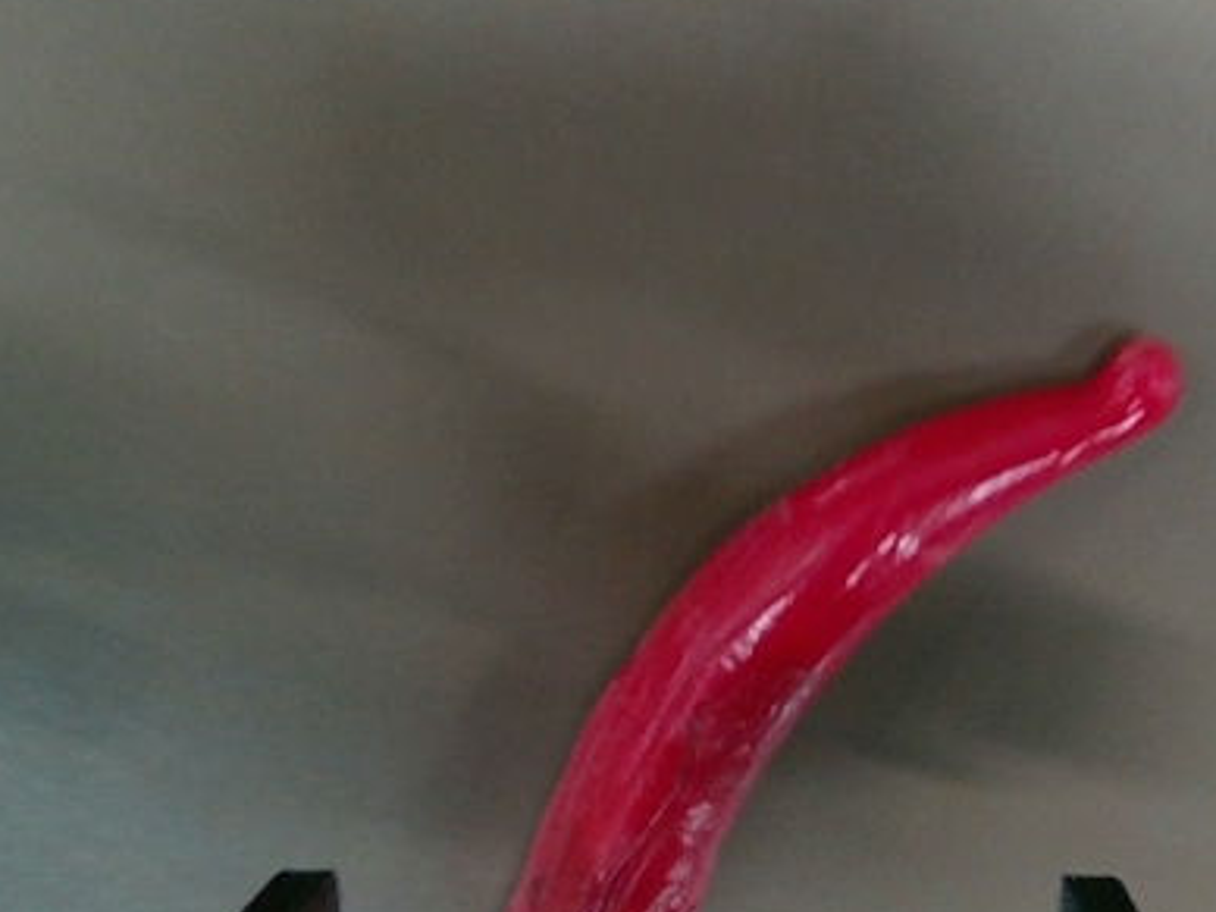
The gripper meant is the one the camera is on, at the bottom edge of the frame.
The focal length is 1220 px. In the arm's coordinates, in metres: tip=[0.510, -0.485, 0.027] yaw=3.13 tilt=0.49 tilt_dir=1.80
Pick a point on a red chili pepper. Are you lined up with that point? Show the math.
Red chili pepper: pixel (669, 756)
Spot straight below the gripper: (702, 884)
Gap right in the picture ≈ -0.003 m
Gap up in the picture ≈ 0.022 m
Picture right, in the arm's axes = (cos(yaw), sin(yaw)) = (cos(3.13), sin(3.13)) = (-1.000, 0.012)
Picture up, in the arm's axes = (-sin(yaw), cos(yaw)) = (-0.012, -1.000)
Move = gap right × picture right + gap up × picture up = -0.003 × (-1.000, 0.012) + 0.022 × (-0.012, -1.000) = (0.003, -0.022) m
New position = tip + move = (0.510, -0.485) + (0.003, -0.022) = (0.513, -0.507) m
Distance to move = √(0.003² + (-0.022)²) = 0.022 m
Lined up (within 0.02 m)? 0.022 ≥ 0.02, so no
